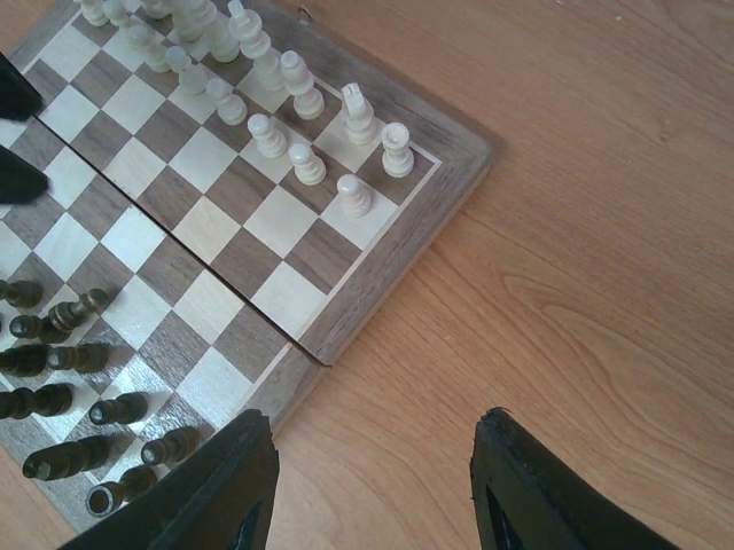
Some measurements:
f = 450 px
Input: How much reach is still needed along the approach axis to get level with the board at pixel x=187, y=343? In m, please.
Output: 0.123 m
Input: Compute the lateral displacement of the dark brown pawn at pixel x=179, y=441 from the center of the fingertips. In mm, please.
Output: Left: 95 mm
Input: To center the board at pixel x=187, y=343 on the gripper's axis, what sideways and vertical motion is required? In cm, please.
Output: Left: 9.8 cm, down: 6.3 cm
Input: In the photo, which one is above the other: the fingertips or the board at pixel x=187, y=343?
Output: The board at pixel x=187, y=343
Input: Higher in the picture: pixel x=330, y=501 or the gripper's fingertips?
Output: The gripper's fingertips
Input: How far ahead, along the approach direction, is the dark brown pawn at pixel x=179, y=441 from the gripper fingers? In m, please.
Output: 0.088 m
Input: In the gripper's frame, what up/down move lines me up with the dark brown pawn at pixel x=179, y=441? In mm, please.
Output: Down: 97 mm
